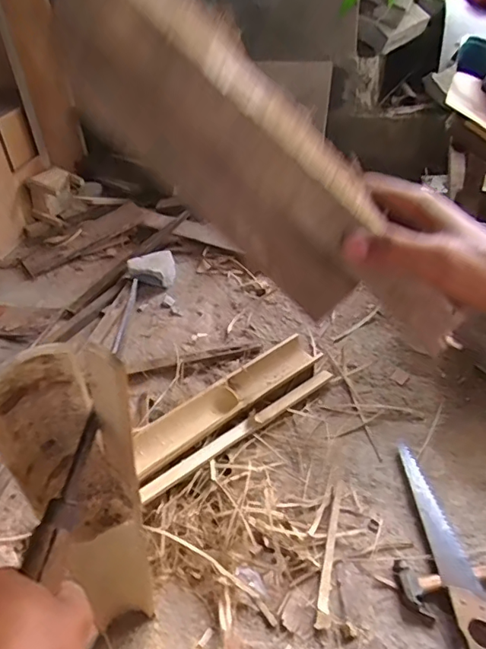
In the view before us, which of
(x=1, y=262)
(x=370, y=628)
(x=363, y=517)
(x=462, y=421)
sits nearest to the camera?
(x=370, y=628)

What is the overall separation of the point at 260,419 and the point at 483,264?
0.808m

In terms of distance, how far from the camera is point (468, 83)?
105.8 centimetres

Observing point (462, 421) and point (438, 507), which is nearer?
point (438, 507)

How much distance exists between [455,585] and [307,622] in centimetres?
24.5

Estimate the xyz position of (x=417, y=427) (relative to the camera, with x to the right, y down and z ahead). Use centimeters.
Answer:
(37.2, 22.0, 108.3)

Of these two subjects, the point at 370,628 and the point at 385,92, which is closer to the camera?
the point at 370,628

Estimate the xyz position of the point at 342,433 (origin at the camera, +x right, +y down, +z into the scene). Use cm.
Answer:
(21.3, 23.2, 108.5)

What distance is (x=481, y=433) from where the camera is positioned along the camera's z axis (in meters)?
1.070

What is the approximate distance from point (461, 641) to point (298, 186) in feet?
2.599

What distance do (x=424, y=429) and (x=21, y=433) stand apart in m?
0.909

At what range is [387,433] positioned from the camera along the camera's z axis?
1.083 m

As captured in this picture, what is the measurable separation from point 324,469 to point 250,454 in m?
0.151

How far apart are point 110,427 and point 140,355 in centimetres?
85.1

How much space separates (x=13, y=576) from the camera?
11.43 inches

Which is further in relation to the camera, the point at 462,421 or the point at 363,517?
the point at 462,421

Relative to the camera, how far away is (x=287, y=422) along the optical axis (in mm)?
1094

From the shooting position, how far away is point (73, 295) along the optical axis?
4.941ft

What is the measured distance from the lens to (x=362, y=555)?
878 mm

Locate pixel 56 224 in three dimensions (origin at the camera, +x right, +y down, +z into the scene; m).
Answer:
(-0.651, -0.349, 1.746)

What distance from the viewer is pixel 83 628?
288 mm

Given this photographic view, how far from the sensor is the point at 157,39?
10.94 inches

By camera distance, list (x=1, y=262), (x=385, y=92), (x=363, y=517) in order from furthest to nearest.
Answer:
(x=385, y=92)
(x=1, y=262)
(x=363, y=517)
